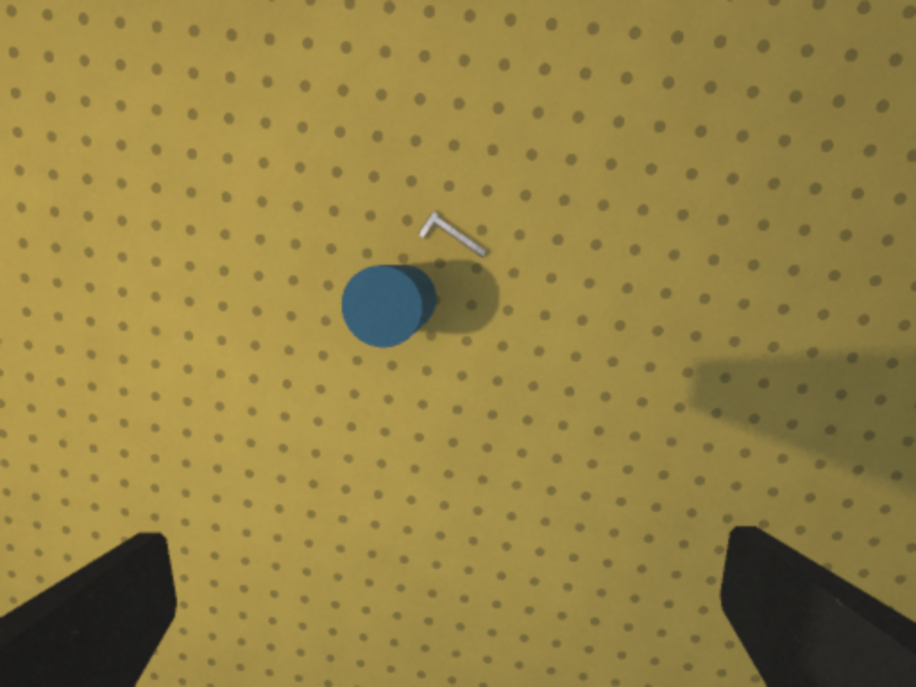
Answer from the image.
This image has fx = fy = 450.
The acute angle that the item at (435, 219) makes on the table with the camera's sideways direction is 35°.
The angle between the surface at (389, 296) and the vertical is 90°.
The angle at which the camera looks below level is 79°.
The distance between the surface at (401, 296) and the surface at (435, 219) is 0.06 m.
